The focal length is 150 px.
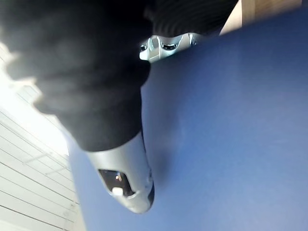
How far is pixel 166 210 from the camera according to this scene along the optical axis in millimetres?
122

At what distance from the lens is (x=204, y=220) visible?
0.08 m

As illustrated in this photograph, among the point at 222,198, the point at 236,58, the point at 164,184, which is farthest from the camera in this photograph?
the point at 164,184

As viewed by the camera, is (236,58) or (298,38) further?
(236,58)

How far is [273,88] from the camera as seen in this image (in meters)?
0.10

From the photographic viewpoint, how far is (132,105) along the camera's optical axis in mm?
68

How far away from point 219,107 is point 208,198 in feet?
0.17

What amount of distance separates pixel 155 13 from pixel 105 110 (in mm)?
55

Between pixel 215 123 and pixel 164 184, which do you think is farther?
pixel 164 184

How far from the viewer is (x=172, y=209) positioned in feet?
0.40

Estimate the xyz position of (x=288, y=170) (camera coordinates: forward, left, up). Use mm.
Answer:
(65, -63, -22)

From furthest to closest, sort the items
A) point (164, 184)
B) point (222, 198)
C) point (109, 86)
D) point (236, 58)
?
point (164, 184) > point (236, 58) > point (222, 198) > point (109, 86)

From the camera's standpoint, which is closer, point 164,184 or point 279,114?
point 279,114

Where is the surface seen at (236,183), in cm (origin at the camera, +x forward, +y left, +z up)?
(7.7, -4.6, -3.3)

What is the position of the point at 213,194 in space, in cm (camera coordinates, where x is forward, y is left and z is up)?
(8.1, -3.5, -4.1)

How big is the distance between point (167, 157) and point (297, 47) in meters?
0.11

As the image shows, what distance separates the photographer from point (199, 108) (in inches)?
3.81

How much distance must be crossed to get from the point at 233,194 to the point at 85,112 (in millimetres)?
83

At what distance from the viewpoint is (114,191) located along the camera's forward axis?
0.07 metres

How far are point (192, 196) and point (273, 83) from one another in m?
0.10

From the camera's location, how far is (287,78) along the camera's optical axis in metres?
0.09

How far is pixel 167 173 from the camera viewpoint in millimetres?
131

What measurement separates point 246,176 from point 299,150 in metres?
0.03
